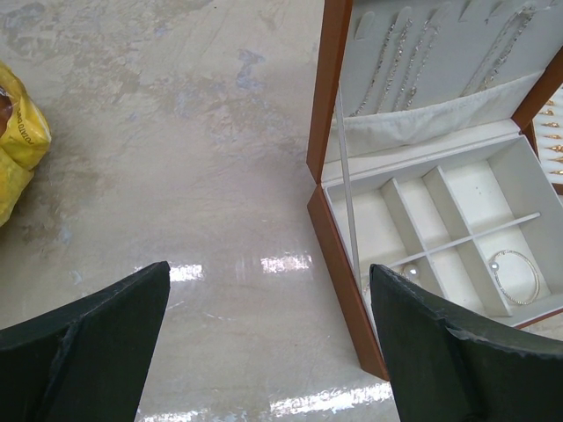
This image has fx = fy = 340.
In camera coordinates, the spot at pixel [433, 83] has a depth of 27cm.
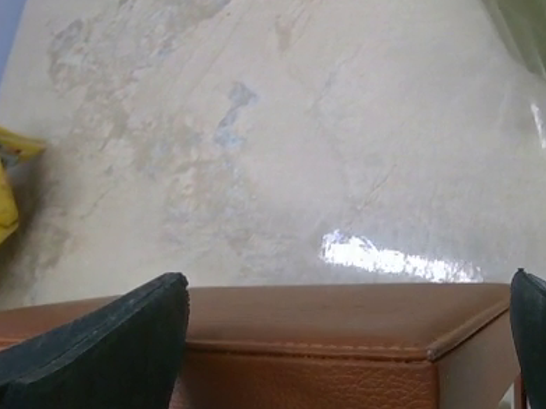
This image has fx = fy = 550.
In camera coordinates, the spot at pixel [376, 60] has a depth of 41cm.
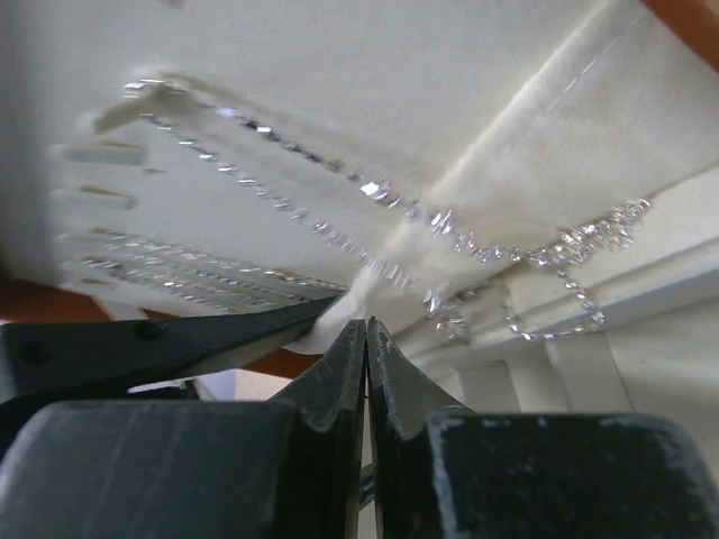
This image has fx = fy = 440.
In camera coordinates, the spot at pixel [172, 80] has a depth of 9cm.
